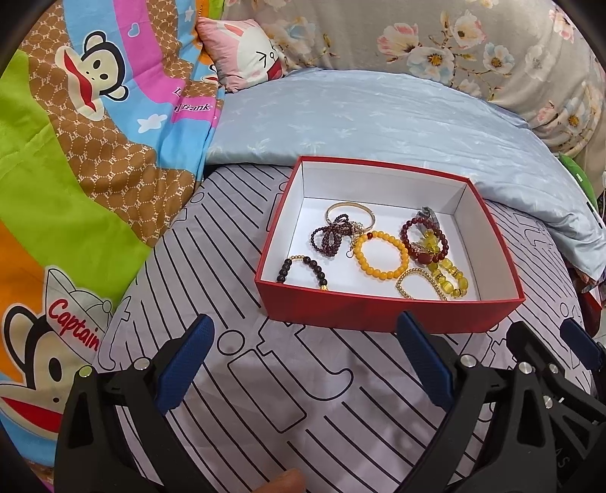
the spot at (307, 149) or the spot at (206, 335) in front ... The spot at (206, 335)
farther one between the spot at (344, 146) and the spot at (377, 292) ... The spot at (344, 146)
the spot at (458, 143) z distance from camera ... 0.376 metres
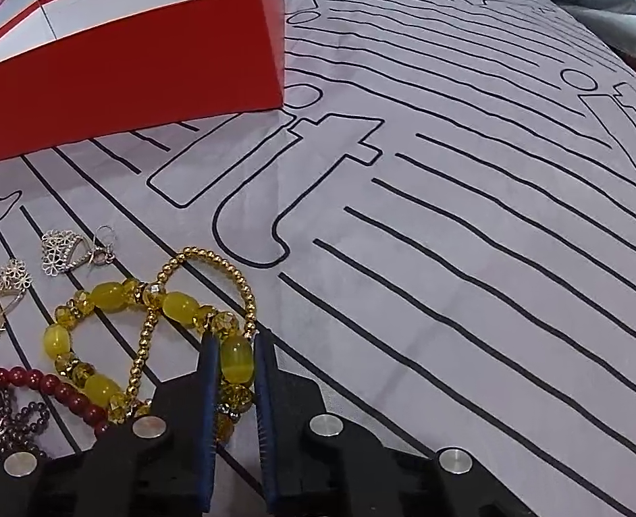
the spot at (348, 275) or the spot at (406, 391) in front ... The spot at (406, 391)
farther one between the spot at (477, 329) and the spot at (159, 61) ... The spot at (159, 61)
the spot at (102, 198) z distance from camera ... 0.177 metres
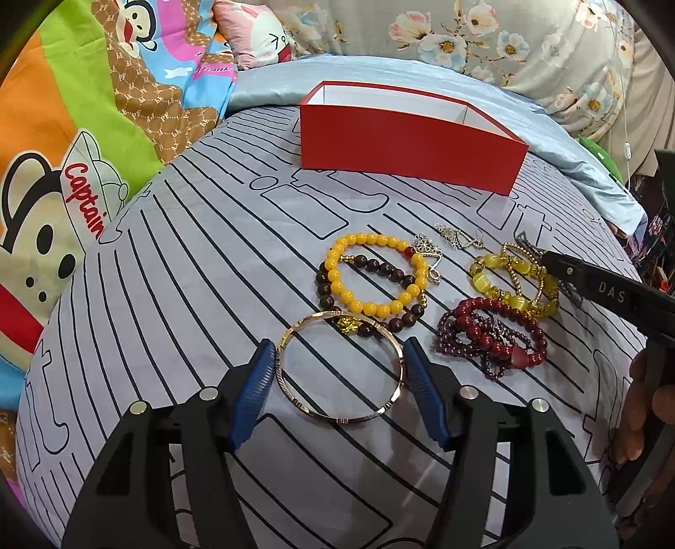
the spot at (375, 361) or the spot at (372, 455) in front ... The spot at (372, 455)
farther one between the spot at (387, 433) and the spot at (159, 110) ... The spot at (159, 110)
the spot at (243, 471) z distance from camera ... 0.084 metres
